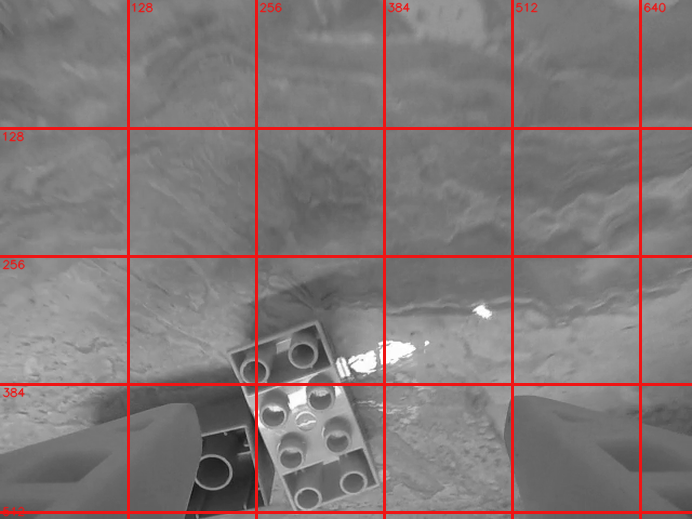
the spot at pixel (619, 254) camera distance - 15.6 cm.
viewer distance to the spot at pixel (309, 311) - 15.3 cm.
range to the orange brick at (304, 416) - 13.8 cm.
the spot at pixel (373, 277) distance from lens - 15.3 cm.
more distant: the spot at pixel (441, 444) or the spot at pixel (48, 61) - The spot at pixel (441, 444).
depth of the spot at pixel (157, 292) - 14.9 cm.
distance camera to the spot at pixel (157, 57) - 13.8 cm.
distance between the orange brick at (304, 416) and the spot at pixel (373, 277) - 5.3 cm.
